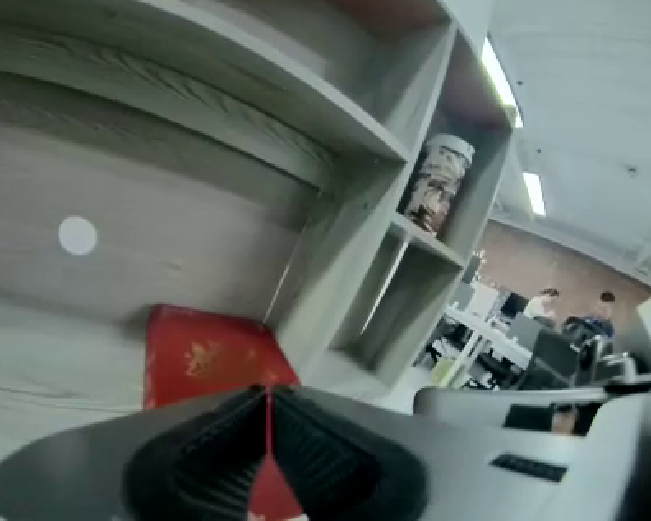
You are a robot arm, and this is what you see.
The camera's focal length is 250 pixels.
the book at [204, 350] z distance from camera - 0.239 meters
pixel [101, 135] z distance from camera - 0.183 meters
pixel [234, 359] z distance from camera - 0.254 meters
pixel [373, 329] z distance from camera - 0.528 meters
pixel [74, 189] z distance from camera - 0.184 meters
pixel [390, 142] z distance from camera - 0.234 meters
